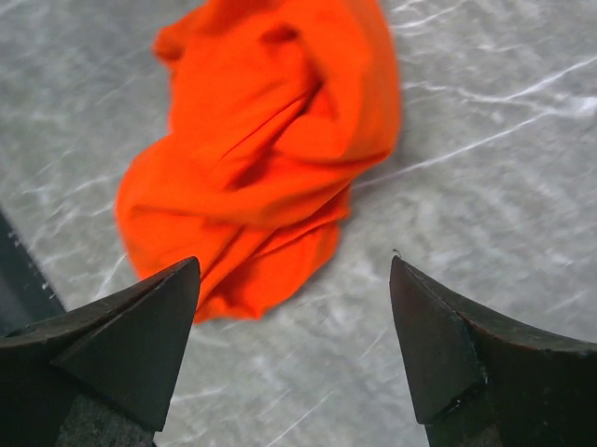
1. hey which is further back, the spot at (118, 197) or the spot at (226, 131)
That would be the spot at (118, 197).
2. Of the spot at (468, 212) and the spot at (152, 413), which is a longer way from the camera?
The spot at (468, 212), it's more distant.
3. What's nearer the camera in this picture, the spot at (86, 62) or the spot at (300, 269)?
The spot at (300, 269) is the nearer one.
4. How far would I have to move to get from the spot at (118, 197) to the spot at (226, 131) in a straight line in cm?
Somewhere around 11.7 centimeters.
